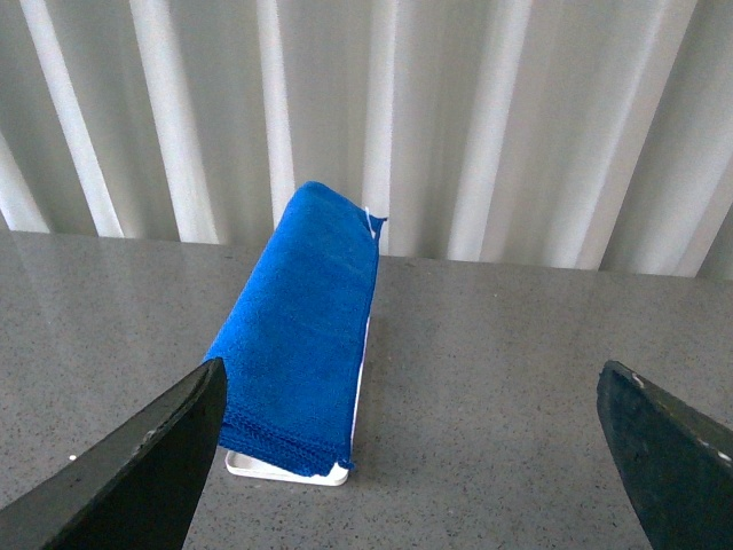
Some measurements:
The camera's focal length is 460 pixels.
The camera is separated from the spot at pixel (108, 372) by 48.0 centimeters.
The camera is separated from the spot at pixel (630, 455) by 8.9 centimeters.
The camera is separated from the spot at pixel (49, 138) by 69.2 centimeters.
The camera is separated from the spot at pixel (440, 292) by 64.6 centimeters.
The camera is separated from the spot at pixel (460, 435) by 43.2 centimeters.
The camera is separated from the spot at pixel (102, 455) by 6.9 centimeters.
